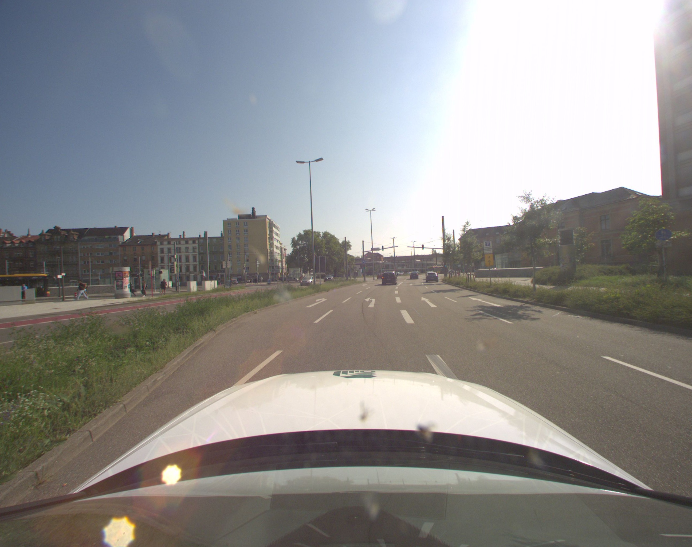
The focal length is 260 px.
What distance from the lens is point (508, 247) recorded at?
46.8 feet

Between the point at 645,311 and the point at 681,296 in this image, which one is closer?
the point at 681,296

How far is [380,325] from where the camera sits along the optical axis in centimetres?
766

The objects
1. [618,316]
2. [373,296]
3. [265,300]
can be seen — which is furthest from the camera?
[373,296]

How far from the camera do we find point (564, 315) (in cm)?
862

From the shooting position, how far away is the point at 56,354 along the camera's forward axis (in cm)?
431

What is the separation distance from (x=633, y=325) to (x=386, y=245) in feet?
128

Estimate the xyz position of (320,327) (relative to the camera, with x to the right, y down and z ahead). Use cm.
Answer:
(-87, 157, 750)

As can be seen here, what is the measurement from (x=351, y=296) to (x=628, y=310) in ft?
42.9

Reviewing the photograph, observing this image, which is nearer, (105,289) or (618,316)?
(618,316)

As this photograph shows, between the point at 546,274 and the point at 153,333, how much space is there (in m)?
26.4

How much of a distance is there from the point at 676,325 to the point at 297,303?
43.3ft

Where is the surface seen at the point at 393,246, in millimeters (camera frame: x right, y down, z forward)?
(7367, -4336, 45098)

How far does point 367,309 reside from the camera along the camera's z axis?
1124 centimetres

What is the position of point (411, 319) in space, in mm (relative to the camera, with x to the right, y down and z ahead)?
(1978, 1548, 8530)

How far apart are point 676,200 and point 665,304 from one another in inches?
1314

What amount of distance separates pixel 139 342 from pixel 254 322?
3.09 meters

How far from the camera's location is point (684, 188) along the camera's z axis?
1037 inches

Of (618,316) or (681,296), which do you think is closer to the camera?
(681,296)

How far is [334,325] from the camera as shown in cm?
781

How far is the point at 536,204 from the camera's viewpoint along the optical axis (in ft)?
44.0

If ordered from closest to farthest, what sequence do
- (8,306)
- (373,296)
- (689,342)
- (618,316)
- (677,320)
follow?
1. (689,342)
2. (677,320)
3. (618,316)
4. (373,296)
5. (8,306)

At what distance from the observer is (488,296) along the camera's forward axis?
16.2 meters
